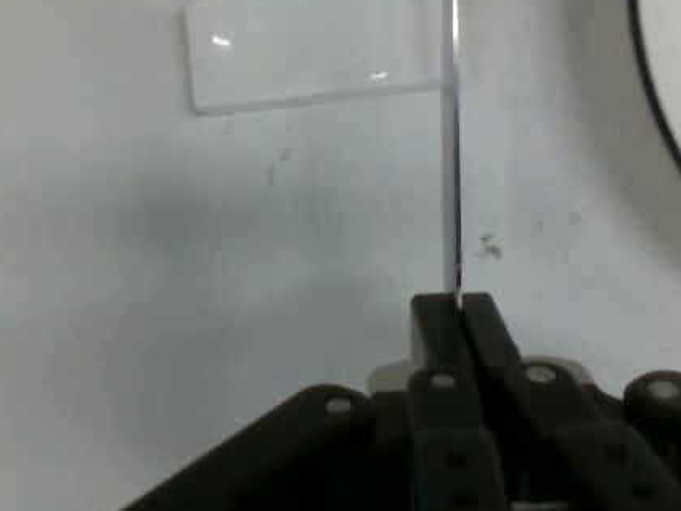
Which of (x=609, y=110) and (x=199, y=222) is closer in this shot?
(x=609, y=110)

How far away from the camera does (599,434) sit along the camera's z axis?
126 mm

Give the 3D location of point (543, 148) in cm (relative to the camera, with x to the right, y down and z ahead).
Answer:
(5.3, -2.8, 25.9)

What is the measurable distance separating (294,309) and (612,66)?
0.352 ft

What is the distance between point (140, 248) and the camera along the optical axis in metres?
0.284

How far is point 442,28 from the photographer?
0.248 m

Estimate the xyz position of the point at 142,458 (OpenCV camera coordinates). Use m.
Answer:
(-0.059, 0.061, 0.290)

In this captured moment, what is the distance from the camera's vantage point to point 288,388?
27.9 cm

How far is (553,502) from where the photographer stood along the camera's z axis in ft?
0.415

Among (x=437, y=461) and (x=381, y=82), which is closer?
(x=437, y=461)

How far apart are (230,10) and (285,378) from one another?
0.104 m

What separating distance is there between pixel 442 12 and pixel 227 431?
13.3 cm

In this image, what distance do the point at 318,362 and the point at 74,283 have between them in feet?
0.256

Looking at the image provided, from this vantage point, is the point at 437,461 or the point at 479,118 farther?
the point at 479,118

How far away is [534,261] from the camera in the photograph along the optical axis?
0.859 feet

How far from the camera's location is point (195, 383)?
0.285 metres

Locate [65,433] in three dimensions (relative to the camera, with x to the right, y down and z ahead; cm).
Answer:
(-8.4, 5.4, 29.5)

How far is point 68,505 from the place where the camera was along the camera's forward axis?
0.296 metres

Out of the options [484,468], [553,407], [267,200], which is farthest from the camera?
[267,200]

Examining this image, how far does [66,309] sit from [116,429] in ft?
0.129

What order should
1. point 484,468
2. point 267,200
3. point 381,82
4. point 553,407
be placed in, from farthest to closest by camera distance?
1. point 267,200
2. point 381,82
3. point 553,407
4. point 484,468

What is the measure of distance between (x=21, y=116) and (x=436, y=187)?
126mm

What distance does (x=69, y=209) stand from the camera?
28.8 centimetres
